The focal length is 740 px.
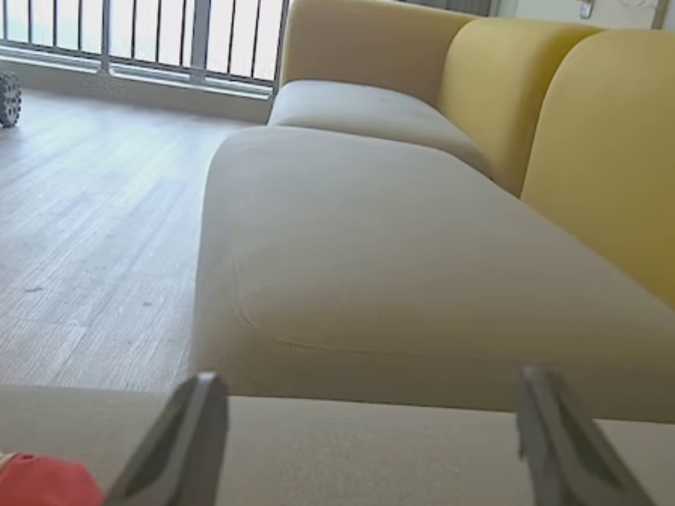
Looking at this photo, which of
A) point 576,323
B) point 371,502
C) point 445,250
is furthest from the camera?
point 445,250

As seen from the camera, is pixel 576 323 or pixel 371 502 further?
pixel 576 323

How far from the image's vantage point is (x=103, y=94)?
12.854 ft

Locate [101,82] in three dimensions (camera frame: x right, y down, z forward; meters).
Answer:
(-1.198, -0.863, 3.912)

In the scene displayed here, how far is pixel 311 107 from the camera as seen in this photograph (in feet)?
6.983

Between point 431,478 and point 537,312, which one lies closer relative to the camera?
point 431,478

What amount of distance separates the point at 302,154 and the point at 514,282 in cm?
61.8

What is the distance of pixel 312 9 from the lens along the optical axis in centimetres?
299.2

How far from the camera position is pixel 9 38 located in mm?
4008

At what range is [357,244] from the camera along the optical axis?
894mm

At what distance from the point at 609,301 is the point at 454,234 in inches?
9.55

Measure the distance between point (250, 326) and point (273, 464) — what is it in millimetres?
304

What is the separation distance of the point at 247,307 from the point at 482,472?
0.363m

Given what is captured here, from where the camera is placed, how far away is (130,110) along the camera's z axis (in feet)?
12.418

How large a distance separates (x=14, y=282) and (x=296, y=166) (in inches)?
27.38

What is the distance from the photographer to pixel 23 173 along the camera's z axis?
2380 millimetres

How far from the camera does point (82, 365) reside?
1.257m

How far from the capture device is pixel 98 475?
0.371 meters

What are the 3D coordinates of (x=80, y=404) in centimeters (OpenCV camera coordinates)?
(-16.2, 9.6, 46.3)

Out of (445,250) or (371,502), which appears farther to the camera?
(445,250)

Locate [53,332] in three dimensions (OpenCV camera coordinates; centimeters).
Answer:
(-52.1, 14.8, 136.7)

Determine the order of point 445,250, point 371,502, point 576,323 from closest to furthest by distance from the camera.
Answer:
1. point 371,502
2. point 576,323
3. point 445,250

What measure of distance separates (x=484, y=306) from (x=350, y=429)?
0.336 metres
